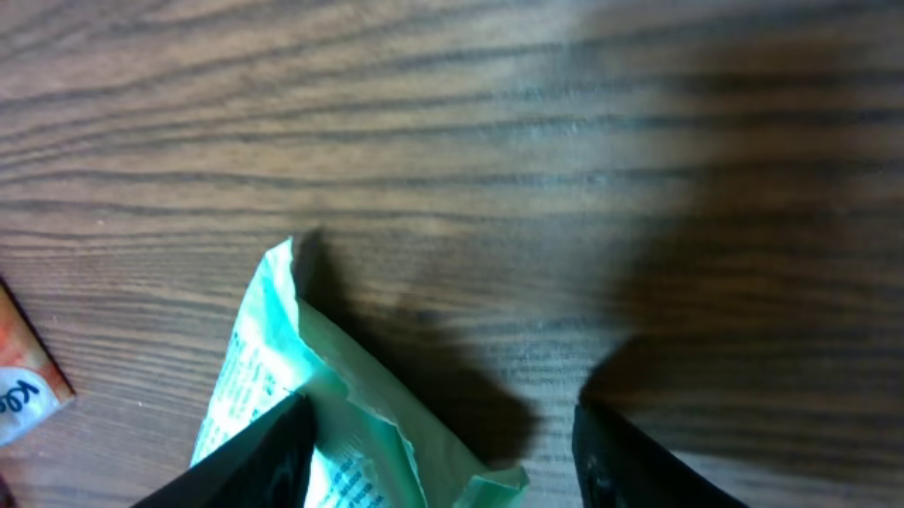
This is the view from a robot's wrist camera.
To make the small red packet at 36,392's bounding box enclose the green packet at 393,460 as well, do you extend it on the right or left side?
right
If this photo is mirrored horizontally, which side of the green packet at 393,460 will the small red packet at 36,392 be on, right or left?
right
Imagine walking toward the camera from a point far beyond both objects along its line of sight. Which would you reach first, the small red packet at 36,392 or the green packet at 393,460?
the small red packet
